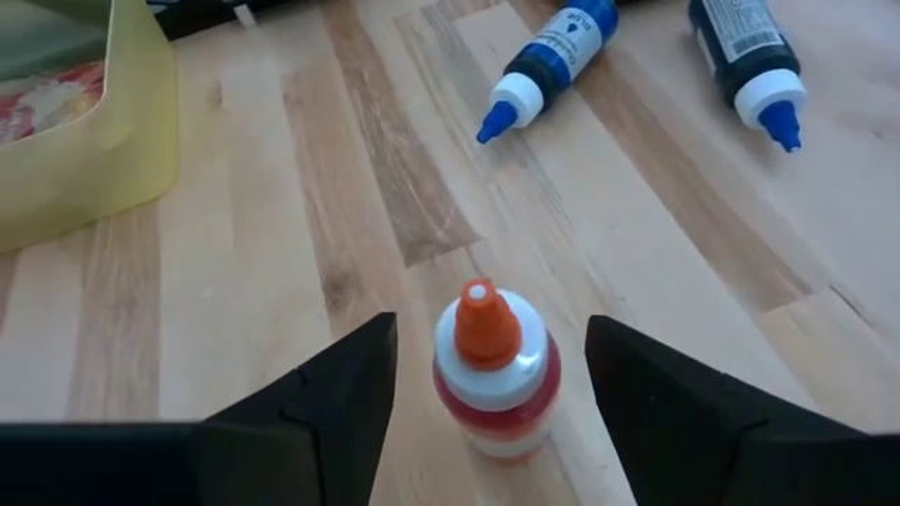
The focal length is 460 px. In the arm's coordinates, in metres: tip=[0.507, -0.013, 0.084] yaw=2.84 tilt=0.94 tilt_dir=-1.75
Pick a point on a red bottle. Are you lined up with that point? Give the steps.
Red bottle: pixel (492, 367)
Going straight down, the gripper lands at: (496, 332)
Gap right in the picture ~ 0.000 m
Gap up in the picture ~ -0.010 m
Picture right, in the arm's axes = (cos(yaw), sin(yaw)) = (cos(2.84), sin(2.84)) = (-0.955, 0.297)
Picture up, in the arm's axes = (-sin(yaw), cos(yaw)) = (-0.297, -0.955)
Move = gap right * picture right + gap up * picture up = 0.000 * (-0.955, 0.297) + (-0.010) * (-0.297, -0.955) = (0.003, 0.010) m
New position = tip + move = (0.507, -0.013) + (0.003, 0.010) = (0.510, -0.003) m
Length of the move = sqrt(0.003**2 + 0.010**2) = 0.010 m
Lined up (within 0.02 m)? 0.010 < 0.02, so yes
